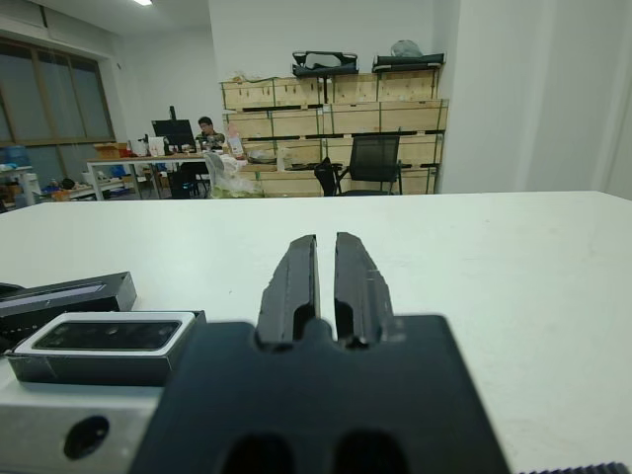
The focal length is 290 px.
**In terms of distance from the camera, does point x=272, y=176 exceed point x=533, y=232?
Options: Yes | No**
Yes

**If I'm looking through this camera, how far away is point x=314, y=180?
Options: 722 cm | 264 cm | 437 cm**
264 cm

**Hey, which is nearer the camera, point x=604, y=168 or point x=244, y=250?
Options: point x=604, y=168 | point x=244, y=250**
point x=244, y=250

